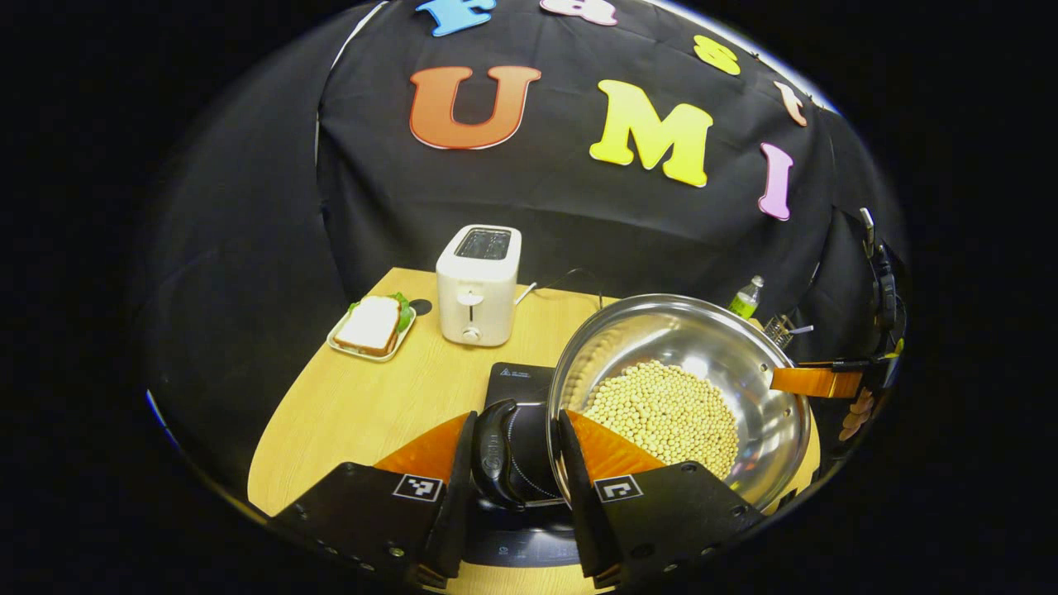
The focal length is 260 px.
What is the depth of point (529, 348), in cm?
43.6
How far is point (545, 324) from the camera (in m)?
0.50
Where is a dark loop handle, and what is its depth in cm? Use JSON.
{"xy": [490, 449], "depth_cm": 10.6}
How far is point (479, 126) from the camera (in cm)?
47.7
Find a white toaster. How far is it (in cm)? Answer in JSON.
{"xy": [483, 250], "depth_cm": 42.0}
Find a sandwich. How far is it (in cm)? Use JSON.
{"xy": [369, 331], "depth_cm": 36.7}
